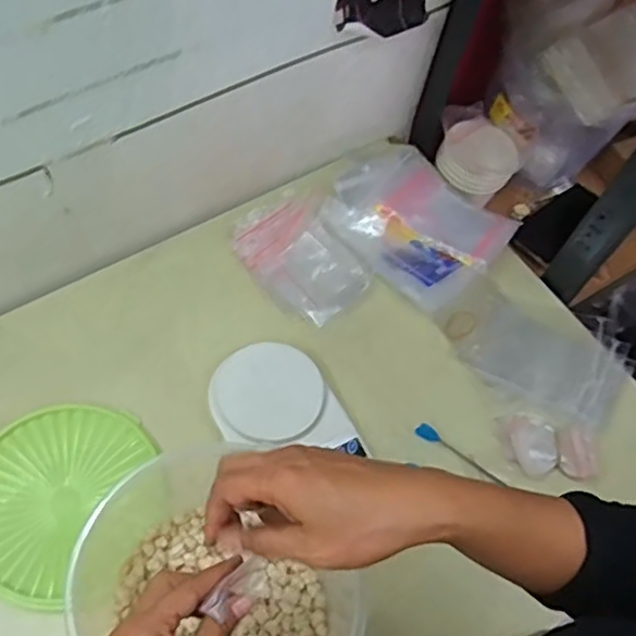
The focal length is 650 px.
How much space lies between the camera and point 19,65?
540 millimetres

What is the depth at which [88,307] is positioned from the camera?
75.4 centimetres

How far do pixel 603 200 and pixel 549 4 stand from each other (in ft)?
0.86

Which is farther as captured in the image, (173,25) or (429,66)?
(429,66)

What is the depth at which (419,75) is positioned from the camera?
0.88 m

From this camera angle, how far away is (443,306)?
805mm

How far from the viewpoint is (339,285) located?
2.543 ft

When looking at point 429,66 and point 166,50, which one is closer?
point 166,50

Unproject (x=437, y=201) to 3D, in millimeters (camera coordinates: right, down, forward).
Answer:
(149, -146, 872)

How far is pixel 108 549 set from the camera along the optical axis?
63.2 centimetres

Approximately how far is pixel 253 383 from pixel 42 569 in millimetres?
287

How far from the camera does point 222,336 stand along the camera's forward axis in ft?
2.52

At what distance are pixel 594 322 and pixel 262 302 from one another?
393mm

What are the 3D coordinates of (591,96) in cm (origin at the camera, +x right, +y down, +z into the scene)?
(32.0, -26.0, 84.1)

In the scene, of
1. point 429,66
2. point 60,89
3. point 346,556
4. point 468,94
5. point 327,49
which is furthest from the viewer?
point 468,94

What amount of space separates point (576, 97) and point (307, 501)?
2.250ft

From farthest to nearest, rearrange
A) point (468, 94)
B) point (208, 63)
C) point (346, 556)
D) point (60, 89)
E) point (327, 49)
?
point (468, 94) > point (327, 49) > point (208, 63) > point (60, 89) > point (346, 556)

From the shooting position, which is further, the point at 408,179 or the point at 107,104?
the point at 408,179

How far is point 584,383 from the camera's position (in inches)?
30.61

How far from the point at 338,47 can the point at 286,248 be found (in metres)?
0.23

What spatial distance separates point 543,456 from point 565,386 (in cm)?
9.4

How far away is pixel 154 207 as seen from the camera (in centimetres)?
76.0

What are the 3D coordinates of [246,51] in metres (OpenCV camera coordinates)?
(-0.076, -0.270, 0.686)
